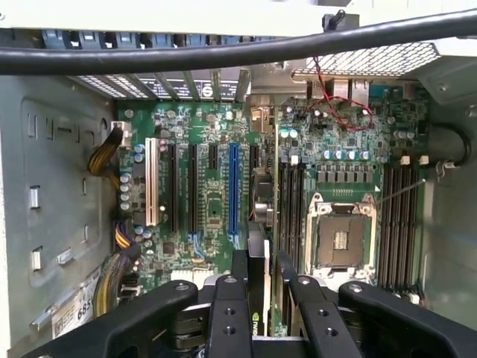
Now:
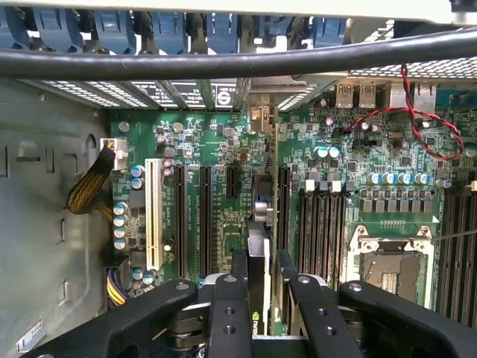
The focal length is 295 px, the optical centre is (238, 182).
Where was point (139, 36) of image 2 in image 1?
[143, 45]
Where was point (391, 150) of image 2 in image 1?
[340, 133]
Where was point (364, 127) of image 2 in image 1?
[317, 113]
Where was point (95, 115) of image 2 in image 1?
[106, 104]
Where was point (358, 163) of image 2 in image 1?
[314, 143]
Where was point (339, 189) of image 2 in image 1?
[296, 162]
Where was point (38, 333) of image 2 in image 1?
[69, 256]
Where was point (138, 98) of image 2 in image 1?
[141, 90]
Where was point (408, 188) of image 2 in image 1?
[355, 163]
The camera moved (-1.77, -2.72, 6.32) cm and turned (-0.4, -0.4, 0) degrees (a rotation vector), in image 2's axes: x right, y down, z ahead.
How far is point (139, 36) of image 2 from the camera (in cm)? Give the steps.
Match in image 1: (143, 45)
Lens distortion: small
Corrected for the turn = (143, 45) rotated by (0.4, 0.4, 0) degrees = (145, 43)
Parallax in y = 43 - 36 = 7 px, too small to triangulate
Depth by eye ≈ 11.8 cm
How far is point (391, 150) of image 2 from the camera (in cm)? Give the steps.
Match in image 1: (340, 133)
Lens distortion: small
Corrected for the turn = (340, 133) rotated by (0.4, 0.4, 0) degrees = (342, 131)
Parallax in x = 342 - 391 = -49 px
Pixels from centre = 342 - 238 = 104 px
Depth = (focal length · move right - pixels from centre · move ahead) / parallax = (295 · (-1.77) - 104 · 6.32) / (-49) = (-522.15 - 657.28) / (-49) = -1179.43 / (-49) = 24.1 cm
